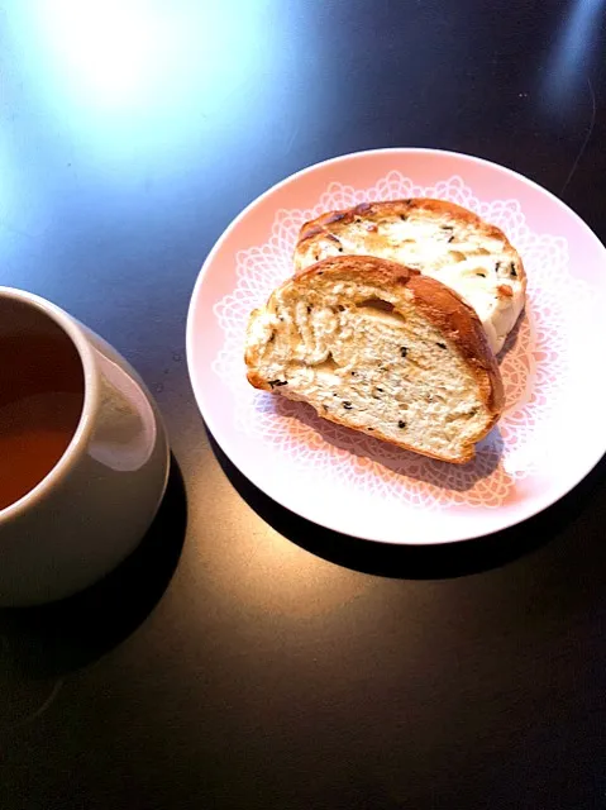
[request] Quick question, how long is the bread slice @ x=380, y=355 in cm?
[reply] 10.0
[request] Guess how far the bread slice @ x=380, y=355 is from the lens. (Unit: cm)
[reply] 41.7
